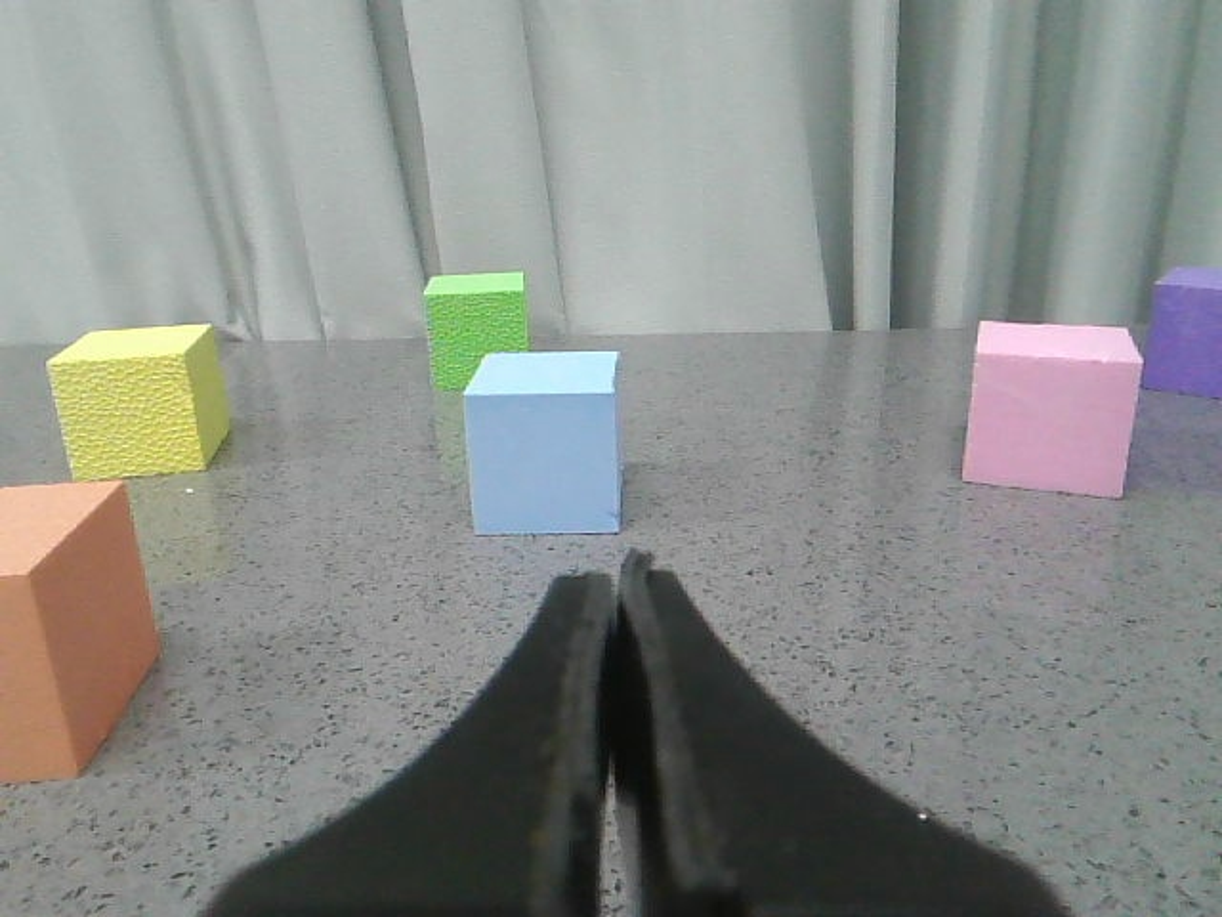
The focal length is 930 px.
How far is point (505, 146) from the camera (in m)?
0.655
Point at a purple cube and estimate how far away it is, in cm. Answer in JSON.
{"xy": [1186, 319], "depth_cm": 51.3}
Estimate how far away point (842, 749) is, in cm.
25.2
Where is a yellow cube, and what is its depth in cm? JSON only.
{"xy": [142, 405], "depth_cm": 45.0}
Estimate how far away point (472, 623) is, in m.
0.321
